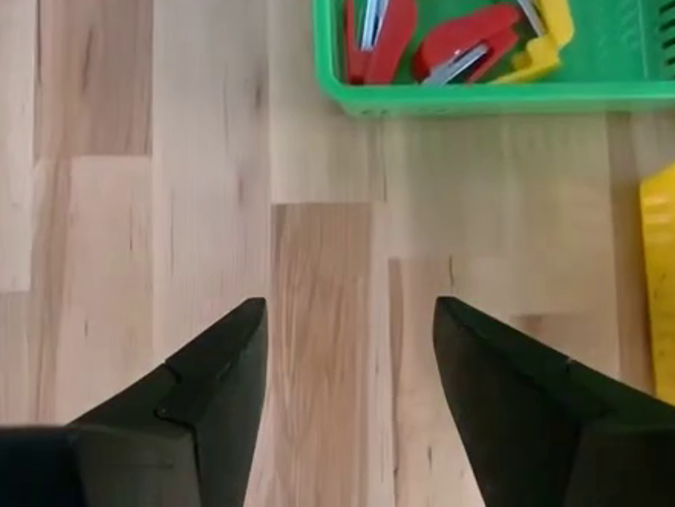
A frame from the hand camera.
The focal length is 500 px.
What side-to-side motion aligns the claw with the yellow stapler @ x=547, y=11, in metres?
0.074 m right
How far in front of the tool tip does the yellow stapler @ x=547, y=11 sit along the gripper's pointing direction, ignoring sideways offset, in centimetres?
about 9.9 cm
